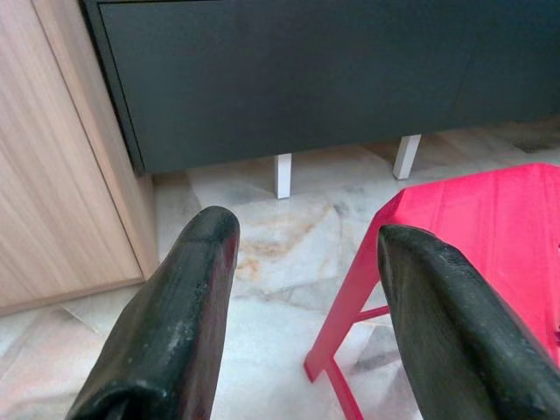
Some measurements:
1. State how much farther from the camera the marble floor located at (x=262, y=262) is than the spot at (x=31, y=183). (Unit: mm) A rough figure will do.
355
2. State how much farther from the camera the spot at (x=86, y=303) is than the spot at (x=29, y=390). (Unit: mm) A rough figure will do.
130
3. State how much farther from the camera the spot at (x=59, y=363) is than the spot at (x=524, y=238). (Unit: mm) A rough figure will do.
350
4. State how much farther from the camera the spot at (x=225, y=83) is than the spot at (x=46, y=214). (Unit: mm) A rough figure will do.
119
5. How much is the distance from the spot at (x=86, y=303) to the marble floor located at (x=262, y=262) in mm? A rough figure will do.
396
